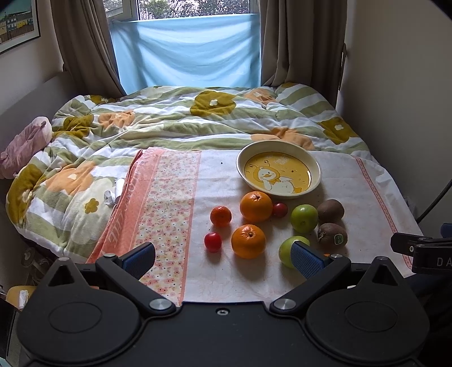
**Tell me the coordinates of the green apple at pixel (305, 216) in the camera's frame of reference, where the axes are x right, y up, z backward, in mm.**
(146, -35, -351)

